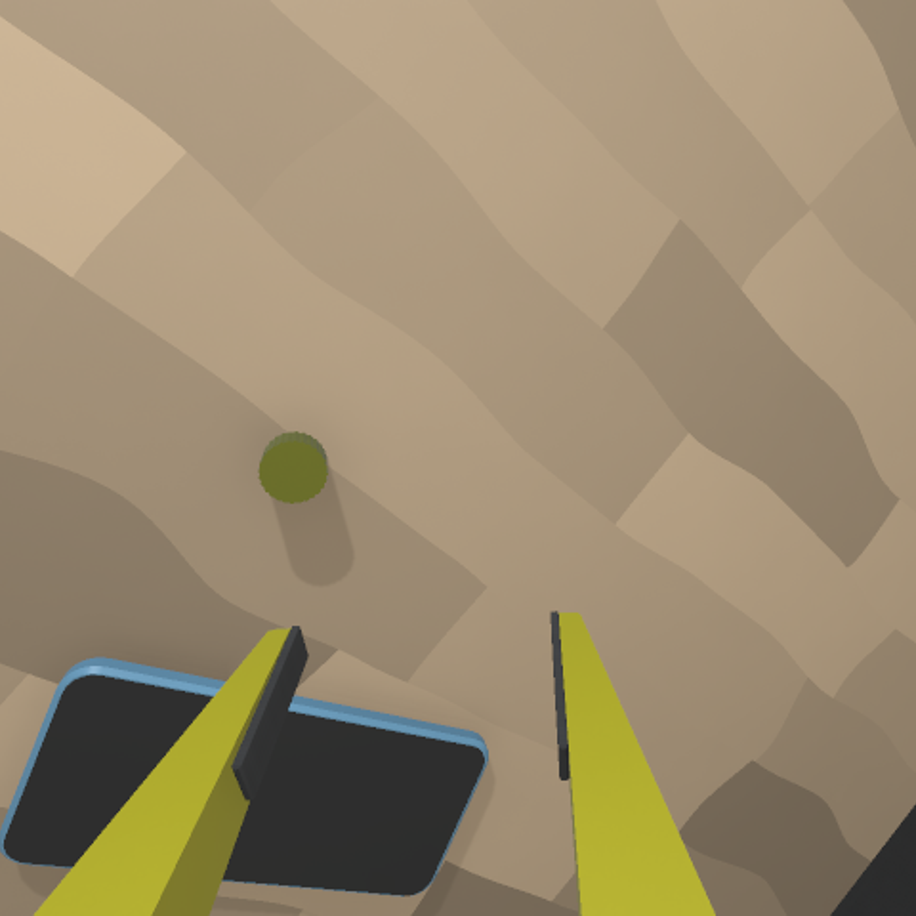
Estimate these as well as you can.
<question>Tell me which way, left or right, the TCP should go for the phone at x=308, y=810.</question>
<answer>Left.</answer>
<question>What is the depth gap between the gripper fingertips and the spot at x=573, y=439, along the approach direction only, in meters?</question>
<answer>0.084 meters.</answer>
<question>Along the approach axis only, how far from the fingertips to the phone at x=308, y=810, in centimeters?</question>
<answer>1.8 centimeters.</answer>
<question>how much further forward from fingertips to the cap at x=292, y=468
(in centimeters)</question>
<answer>4.5 centimeters.</answer>
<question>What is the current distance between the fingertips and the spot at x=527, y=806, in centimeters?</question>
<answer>14.2 centimeters.</answer>
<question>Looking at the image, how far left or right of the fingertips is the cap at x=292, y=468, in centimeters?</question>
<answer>Left 4.3 centimeters.</answer>
